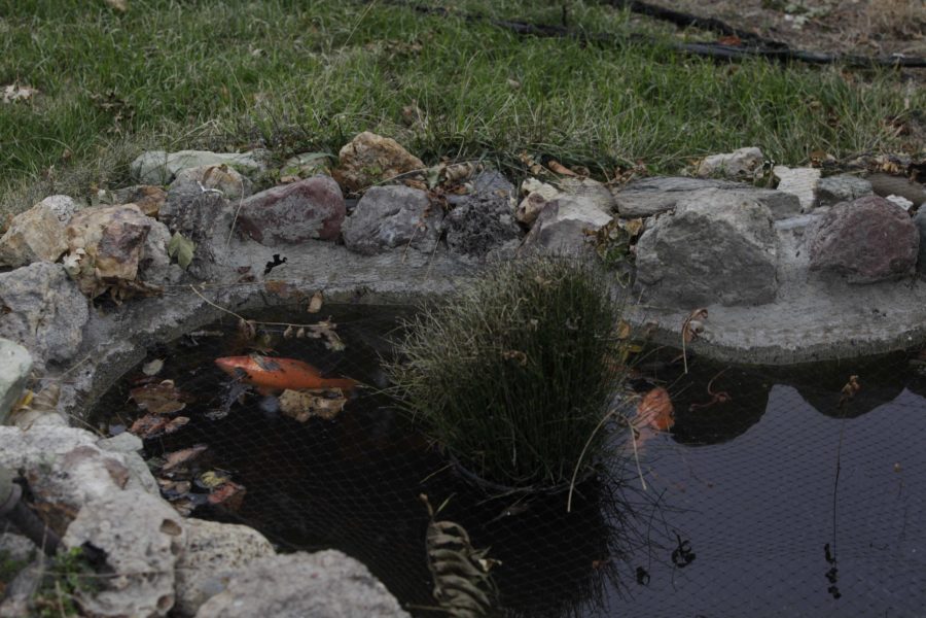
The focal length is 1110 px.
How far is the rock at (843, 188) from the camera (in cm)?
459.8
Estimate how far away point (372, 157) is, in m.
4.84
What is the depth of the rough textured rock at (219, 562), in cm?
260.4
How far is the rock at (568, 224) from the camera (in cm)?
435.5
